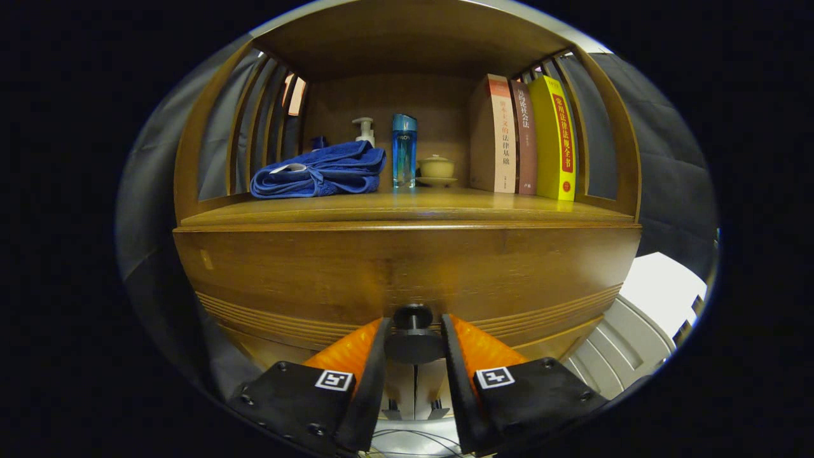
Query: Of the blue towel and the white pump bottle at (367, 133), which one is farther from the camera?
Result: The white pump bottle sits farther back.
